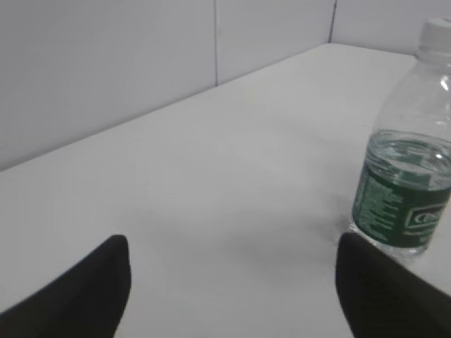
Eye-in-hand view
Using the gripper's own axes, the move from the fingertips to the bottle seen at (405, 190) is 4.5 inches to the right, 1.0 inches down and 4.1 inches forward.
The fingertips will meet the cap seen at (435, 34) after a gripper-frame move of 4.7 inches to the right, 2.7 inches up and 4.7 inches forward.
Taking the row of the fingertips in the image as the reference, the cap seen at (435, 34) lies above it.
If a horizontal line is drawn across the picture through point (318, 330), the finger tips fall above it.
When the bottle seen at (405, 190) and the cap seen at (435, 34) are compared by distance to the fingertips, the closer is the bottle.
